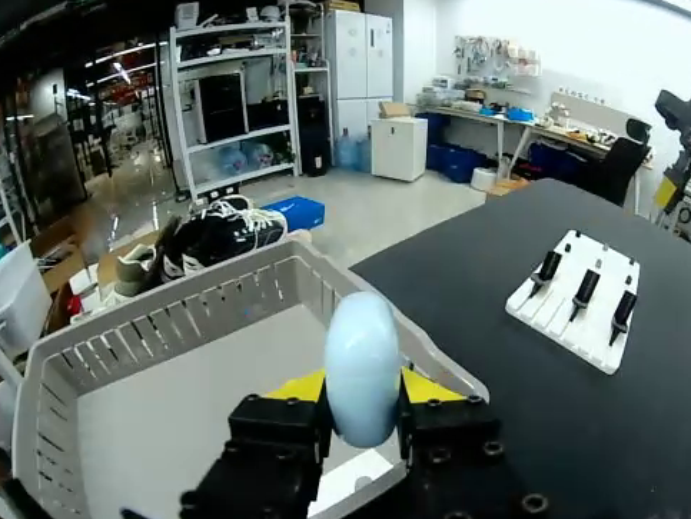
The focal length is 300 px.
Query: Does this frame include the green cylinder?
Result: No.
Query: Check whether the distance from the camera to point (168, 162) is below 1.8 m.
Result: No.
